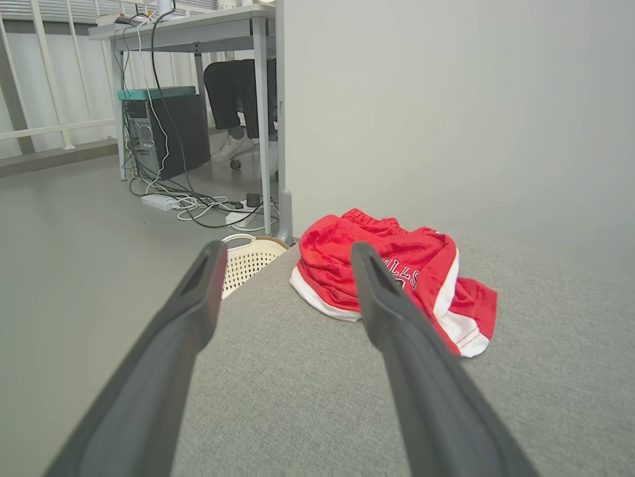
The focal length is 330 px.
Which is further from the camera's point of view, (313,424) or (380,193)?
(380,193)

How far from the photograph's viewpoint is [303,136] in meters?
0.937

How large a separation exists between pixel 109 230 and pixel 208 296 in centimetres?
154.5

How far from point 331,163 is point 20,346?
38.78 inches

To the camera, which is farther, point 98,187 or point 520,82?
point 98,187

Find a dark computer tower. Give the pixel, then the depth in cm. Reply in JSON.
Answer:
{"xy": [167, 135], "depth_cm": 172.2}

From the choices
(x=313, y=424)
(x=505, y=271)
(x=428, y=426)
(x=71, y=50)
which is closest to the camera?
(x=428, y=426)

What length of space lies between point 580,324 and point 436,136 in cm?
54.8

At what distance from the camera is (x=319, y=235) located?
0.406 metres

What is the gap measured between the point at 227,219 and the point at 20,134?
1741 millimetres

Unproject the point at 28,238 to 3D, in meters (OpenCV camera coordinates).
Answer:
(-1.270, 0.000, 1.318)

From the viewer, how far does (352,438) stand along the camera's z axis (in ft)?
0.734

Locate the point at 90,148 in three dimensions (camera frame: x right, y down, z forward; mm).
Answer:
(-1653, -655, 2224)

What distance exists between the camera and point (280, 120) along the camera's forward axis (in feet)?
3.139

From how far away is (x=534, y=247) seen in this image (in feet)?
1.498

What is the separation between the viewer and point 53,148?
2.105 meters

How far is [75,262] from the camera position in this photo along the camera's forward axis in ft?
3.786

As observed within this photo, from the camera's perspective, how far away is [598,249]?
0.677 metres
